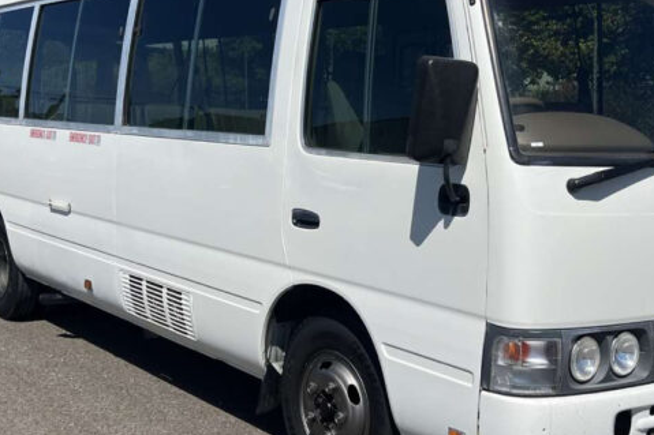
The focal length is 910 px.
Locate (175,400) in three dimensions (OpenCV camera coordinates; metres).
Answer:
(-0.90, 1.09, 5.50)

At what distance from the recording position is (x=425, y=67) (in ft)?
9.97

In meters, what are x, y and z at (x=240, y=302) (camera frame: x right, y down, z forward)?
(-0.42, 0.42, 4.52)

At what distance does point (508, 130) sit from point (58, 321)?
5282mm

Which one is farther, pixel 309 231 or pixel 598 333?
pixel 309 231

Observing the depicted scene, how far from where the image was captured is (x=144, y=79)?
17.7 ft

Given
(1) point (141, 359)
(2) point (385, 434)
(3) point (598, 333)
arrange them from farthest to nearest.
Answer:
(1) point (141, 359) → (2) point (385, 434) → (3) point (598, 333)

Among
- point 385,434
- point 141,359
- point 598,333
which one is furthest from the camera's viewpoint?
point 141,359

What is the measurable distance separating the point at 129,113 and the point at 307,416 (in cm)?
225

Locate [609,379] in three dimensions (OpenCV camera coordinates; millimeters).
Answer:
(1005, 578, 3221)

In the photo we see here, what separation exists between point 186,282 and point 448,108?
90.5 inches

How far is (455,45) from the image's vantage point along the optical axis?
3.36m

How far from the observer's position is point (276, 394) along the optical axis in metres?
4.52

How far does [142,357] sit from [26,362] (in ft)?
2.51

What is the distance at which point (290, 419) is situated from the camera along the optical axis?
4.32 meters

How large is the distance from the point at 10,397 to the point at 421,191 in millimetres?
3266

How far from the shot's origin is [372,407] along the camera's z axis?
12.6 ft

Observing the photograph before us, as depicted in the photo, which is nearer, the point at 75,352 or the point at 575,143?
the point at 575,143

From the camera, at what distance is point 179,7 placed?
512cm

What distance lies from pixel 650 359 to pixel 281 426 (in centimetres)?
239

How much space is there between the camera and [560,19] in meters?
3.57

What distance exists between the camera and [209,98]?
4.79 m

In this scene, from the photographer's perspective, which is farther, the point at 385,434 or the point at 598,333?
the point at 385,434
